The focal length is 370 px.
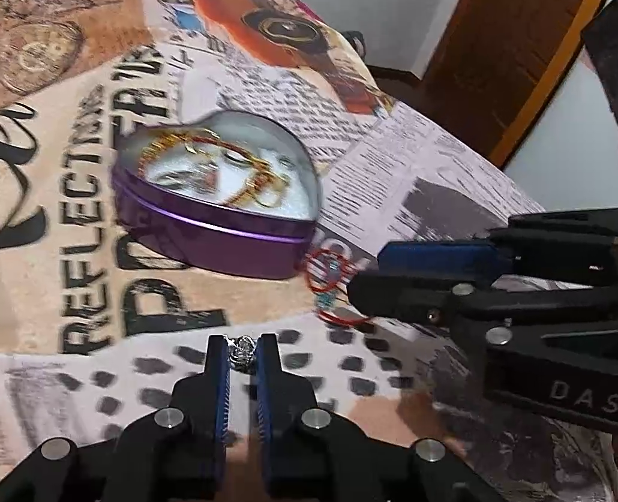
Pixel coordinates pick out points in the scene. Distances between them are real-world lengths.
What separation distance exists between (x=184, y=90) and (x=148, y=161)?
11.9 cm

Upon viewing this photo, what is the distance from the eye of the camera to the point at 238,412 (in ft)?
0.374

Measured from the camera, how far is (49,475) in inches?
1.88

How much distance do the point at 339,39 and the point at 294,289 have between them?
0.639m

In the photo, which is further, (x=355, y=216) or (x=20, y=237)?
(x=355, y=216)

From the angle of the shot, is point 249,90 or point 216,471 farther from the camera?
point 249,90

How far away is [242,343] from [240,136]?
0.117 meters

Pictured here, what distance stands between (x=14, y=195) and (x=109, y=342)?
0.128 metres

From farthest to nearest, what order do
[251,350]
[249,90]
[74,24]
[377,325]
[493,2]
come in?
1. [493,2]
2. [74,24]
3. [249,90]
4. [377,325]
5. [251,350]

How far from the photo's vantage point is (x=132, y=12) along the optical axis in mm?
390

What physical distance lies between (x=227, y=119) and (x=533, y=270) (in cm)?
17.7

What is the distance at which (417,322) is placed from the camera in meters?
0.124

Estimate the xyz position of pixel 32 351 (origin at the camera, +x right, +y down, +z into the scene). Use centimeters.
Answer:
(-10.4, 3.9, 10.8)

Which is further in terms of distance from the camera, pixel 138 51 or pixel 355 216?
pixel 138 51

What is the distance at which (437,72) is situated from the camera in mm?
1952

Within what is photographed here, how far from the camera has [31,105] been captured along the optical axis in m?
0.218

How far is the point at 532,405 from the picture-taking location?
0.070m

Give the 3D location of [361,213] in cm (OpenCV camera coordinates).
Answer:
(3.2, -2.2, 22.0)

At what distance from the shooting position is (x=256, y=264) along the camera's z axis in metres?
0.158

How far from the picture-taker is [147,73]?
249 mm

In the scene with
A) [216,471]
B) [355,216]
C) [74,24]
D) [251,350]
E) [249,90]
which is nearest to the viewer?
[216,471]

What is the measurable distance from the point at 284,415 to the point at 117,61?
0.366 meters

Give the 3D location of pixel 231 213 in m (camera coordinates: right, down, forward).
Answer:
(-0.030, -0.015, 0.142)
